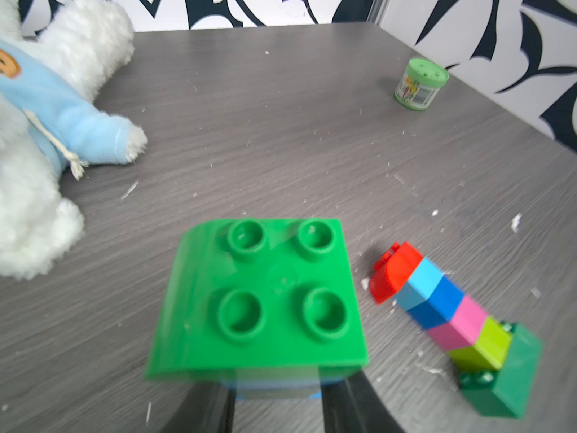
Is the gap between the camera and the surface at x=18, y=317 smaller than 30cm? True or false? true
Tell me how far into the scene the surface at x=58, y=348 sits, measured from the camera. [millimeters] About 154mm from the camera.
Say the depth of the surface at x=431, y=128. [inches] About 16.0in from the camera.
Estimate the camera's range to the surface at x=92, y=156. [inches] The surface at x=92, y=156 sits about 8.1in away.
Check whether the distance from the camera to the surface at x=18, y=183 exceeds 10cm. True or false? true
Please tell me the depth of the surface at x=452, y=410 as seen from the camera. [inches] The depth is 7.3in.
